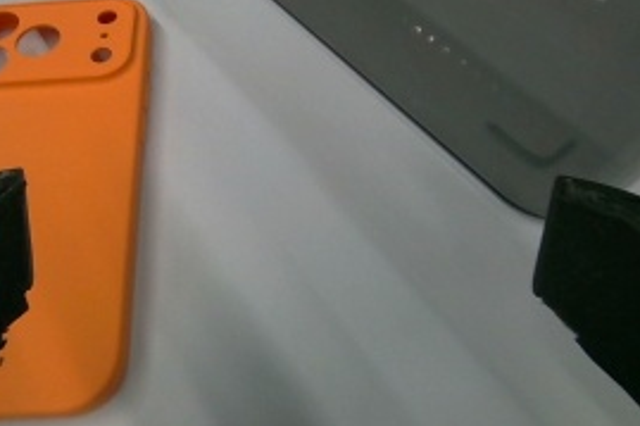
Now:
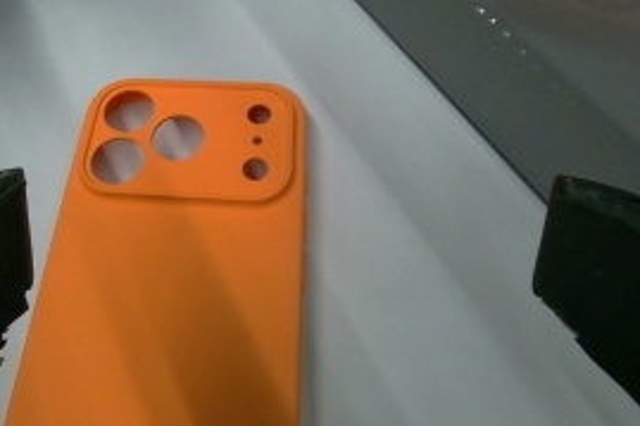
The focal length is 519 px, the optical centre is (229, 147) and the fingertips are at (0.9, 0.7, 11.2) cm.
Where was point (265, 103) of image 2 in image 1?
[112, 9]
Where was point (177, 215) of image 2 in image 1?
[34, 95]
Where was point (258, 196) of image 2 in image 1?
[102, 72]
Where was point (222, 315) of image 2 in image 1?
[70, 172]
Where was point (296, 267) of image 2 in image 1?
[132, 122]
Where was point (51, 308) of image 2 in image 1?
out of view
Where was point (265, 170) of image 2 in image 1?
[109, 55]
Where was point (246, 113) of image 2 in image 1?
[96, 17]
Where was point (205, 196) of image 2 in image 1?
[58, 77]
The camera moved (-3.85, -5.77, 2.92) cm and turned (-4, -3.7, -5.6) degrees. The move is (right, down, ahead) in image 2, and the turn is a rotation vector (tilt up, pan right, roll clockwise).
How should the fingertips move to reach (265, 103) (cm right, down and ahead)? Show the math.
In image 1: (112, 9)
Lens distortion: small
Corrected for the turn = (112, 9) rotated by (4, 3.7, 5.6) degrees = (160, -38)
Disparity in y = -38 − 103 = -141 px
Pixels from centre = -38 − 147 = -185 px
Depth = (focal length × move down − pixels from centre × move ahead) / disparity = (519 × (-5.77) − (-185) × 2.92) / (-141) = (-2994.63 − (-540.2)) / (-141) = -2454.43 / (-141) = 17.4 cm
Right of the camera = (x − centre x) × depth / focal length = (265 − 229) × 17.4 / 519 = 1.2 cm
Down from the camera = (y − centre y) × depth / focal length = (103 − 147) × 17.4 / 519 = -1.5 cm
Offset = (right, down, depth) − fingertips = (1.2, -1.5, 17.4) − (0.9, 0.7, 11.2) = (0.3, -2.2, 6.2) cm
Is that point where the fingertips would close? no
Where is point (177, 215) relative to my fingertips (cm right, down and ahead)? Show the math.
In image 1: (34, 95)
Lens distortion: small
Corrected for the turn = (34, 95) rotated by (4, 3.7, 5.6) degrees = (77, 43)
Disparity in y = 43 − 215 = -172 px
Pixels from centre = 43 − 147 = -104 px
Depth = (focal length × move down − pixels from centre × move ahead) / disparity = (519 × (-5.77) − (-104) × 2.92) / (-172) = (-2994.63 − (-303.68)) / (-172) = -2690.95 / (-172) = 15.6 cm
Right of the camera = (x − centre x) × depth / focal length = (177 − 229) × 15.6 / 519 = -1.6 cm
Down from the camera = (y − centre y) × depth / focal length = (215 − 147) × 15.6 / 519 = 2.0 cm
Offset = (right, down, depth) − fingertips = (-1.6, 2.0, 15.6) − (0.9, 0.7, 11.2) = (-2.5, 1.3, 4.4) cm
Is that point where the fingertips would close? no
